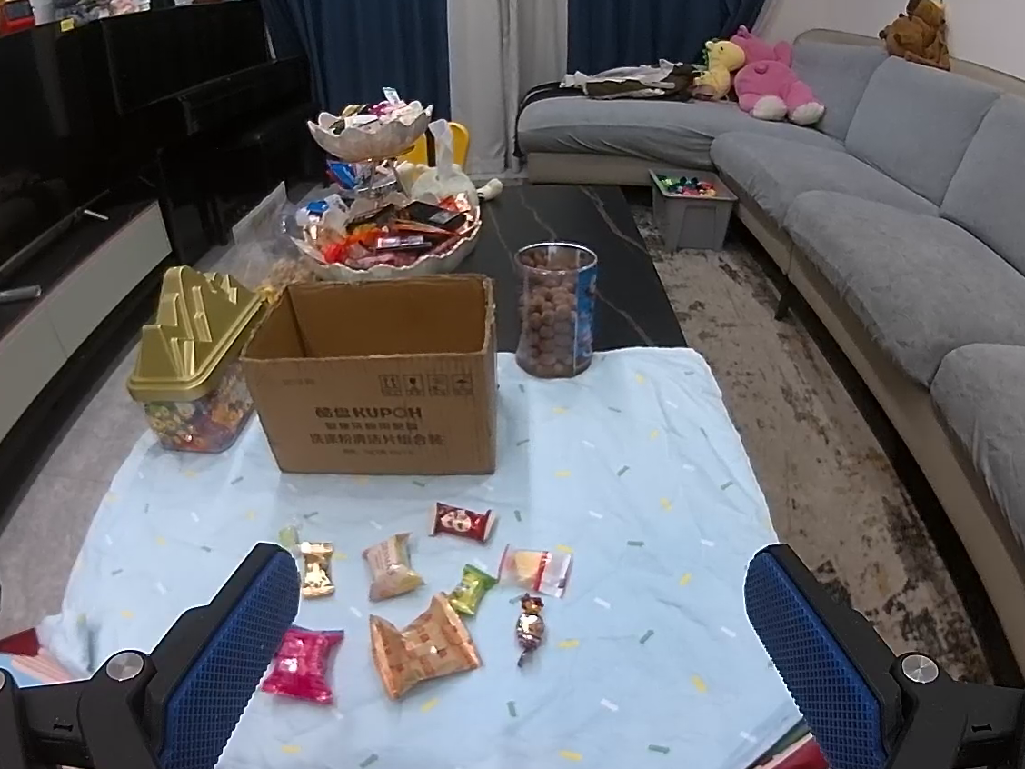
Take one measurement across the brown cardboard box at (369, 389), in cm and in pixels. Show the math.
Physical size ~ 20.5 cm
Opposite edges: (366, 282), (372, 474)
Size in the image = sqrt((372 - 366)**2 + (474 - 282)**2) = 192 px
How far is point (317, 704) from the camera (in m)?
0.361
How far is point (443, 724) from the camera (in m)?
0.355
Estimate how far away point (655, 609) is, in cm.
42.9
